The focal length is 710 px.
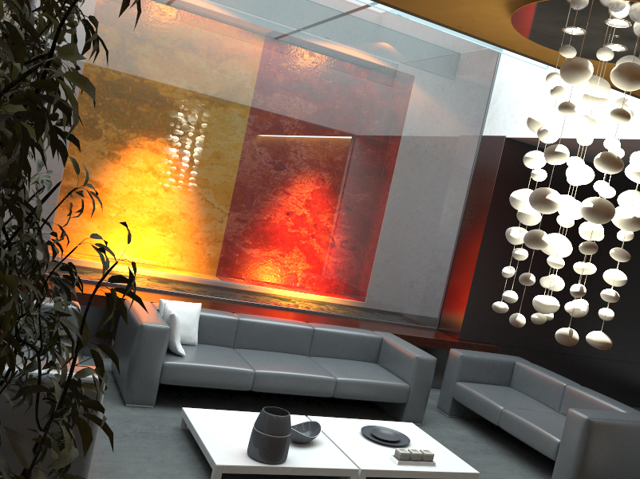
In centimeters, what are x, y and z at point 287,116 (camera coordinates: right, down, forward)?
(-34, -129, 748)

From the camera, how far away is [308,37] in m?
7.44

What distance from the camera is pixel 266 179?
7488 mm

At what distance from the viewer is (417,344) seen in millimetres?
7822

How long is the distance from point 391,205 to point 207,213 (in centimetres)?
213

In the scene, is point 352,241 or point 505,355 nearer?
point 505,355

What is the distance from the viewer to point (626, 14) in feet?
9.85

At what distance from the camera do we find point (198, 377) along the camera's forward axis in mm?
5635

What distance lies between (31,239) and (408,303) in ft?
23.2

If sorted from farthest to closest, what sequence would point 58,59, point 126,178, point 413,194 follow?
point 413,194, point 126,178, point 58,59

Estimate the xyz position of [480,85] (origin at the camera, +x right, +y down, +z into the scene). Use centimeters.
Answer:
(191, -183, 834)

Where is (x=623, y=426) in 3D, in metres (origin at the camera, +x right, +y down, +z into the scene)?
(2.42, 1.50, 5.54)

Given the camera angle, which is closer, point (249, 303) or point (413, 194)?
point (249, 303)

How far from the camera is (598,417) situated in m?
5.47

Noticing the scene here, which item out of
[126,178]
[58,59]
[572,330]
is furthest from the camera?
[126,178]

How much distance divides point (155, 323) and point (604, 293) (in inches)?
137

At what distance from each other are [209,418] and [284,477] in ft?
2.47

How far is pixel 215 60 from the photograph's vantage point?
7113 mm

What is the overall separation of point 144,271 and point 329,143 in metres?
2.38

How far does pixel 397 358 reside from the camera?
6.71 metres

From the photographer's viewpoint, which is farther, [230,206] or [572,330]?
[230,206]

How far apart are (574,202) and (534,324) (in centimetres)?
545

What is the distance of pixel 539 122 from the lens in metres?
3.51
